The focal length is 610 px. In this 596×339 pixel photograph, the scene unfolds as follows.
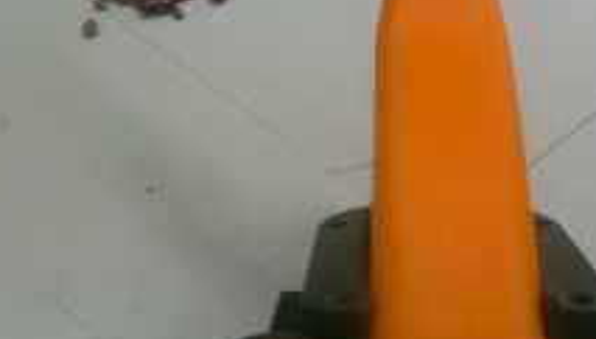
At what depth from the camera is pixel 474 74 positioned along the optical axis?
0.097 metres

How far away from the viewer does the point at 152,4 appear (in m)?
0.274

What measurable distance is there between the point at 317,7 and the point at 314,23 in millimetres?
12

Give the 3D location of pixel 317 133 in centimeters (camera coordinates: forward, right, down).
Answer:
(23.1, 0.8, -1.3)

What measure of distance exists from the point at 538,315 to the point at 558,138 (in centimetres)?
16.9

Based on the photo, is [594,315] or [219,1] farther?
[219,1]

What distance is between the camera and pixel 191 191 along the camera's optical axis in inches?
8.46

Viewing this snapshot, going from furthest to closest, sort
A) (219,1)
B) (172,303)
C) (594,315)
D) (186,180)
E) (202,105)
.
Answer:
1. (219,1)
2. (202,105)
3. (186,180)
4. (172,303)
5. (594,315)

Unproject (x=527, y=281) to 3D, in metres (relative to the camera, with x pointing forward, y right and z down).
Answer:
(0.077, 0.031, 0.015)

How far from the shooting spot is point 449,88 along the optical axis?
9.6 cm

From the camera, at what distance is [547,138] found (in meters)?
0.226

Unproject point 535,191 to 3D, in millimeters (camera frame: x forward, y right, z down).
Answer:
(210, 86, 8)

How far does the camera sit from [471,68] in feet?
0.322

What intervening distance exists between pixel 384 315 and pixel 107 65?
20.6cm

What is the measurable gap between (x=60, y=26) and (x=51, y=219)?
9.8cm

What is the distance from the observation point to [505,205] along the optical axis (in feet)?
0.273

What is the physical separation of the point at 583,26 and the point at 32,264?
24.1cm

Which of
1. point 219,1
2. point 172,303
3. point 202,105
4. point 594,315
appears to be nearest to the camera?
point 594,315

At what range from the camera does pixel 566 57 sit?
25.5 centimetres

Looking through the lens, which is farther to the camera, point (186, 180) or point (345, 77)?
point (345, 77)

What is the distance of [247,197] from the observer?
213mm

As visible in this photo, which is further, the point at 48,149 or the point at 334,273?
the point at 48,149

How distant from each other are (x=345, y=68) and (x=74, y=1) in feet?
0.399
